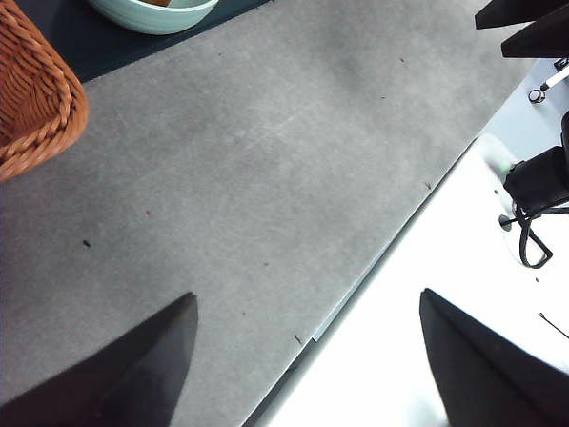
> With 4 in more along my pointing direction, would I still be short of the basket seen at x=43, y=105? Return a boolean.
True
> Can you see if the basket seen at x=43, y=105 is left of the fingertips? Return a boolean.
True
